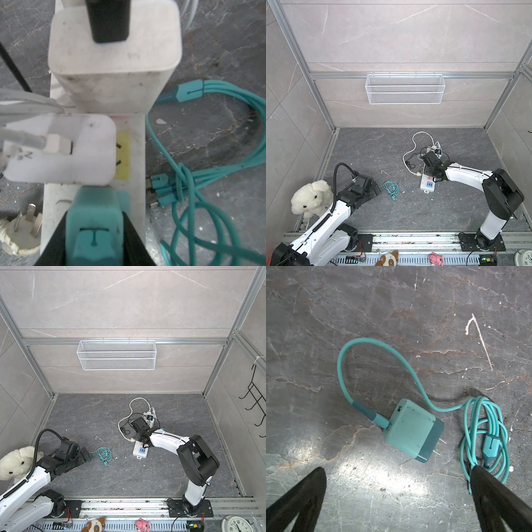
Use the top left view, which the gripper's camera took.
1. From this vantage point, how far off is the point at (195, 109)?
15.3 cm.
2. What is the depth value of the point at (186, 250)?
13.9 cm.
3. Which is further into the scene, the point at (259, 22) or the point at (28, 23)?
The point at (259, 22).
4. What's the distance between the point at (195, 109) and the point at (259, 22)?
9.4 cm.
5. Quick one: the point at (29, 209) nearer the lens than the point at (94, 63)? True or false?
False.
